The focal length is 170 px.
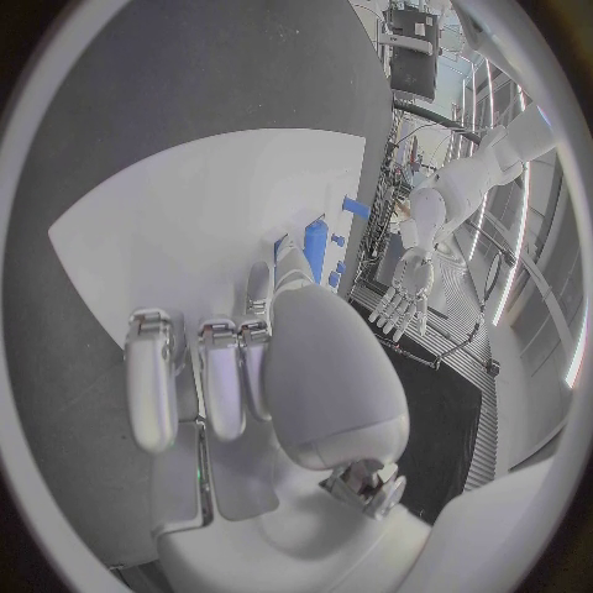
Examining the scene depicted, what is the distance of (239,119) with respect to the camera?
7.5 cm

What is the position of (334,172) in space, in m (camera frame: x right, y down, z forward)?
(0.055, -0.128, 0.188)

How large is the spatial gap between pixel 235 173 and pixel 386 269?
0.875m

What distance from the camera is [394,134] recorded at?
0.479 m

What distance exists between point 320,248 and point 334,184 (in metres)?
0.095

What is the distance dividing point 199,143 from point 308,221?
0.131 metres

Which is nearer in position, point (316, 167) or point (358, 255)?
point (316, 167)

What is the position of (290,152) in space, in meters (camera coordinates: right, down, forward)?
(0.000, -0.095, 0.118)

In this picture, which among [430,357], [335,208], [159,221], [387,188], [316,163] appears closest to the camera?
[159,221]

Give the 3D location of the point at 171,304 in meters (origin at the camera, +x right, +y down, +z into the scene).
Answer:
(-0.071, 0.004, 0.084)

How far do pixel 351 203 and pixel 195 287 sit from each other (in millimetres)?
229

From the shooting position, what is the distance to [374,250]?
2.503 feet

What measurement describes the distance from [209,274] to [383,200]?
2.424 ft

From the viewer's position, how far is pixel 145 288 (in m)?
0.068

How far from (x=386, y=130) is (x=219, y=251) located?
604 millimetres

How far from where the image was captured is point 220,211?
0.300 feet

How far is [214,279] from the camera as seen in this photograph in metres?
0.106

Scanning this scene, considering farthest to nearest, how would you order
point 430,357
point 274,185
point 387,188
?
1. point 430,357
2. point 387,188
3. point 274,185

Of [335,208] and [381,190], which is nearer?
[335,208]

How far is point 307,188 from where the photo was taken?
0.154 m

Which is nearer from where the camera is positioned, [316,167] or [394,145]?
[316,167]

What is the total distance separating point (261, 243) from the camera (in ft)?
0.433

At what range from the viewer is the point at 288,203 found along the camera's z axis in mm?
140
